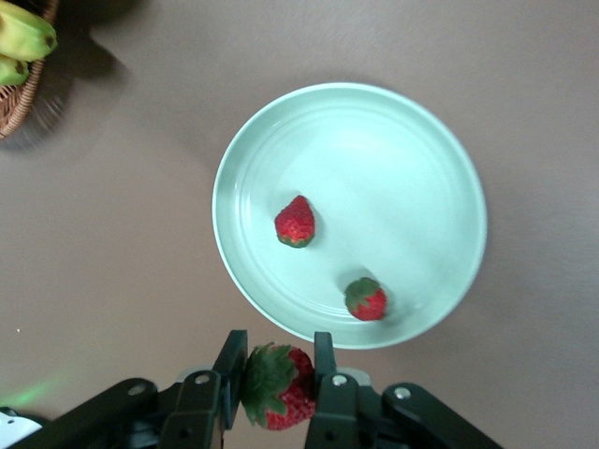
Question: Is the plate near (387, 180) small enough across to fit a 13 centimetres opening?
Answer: No.

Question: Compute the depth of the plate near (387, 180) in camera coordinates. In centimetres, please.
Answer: 26 centimetres.

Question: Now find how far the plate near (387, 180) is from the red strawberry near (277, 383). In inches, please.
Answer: 7 inches.

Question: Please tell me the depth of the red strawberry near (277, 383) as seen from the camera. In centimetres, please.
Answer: 13 centimetres.

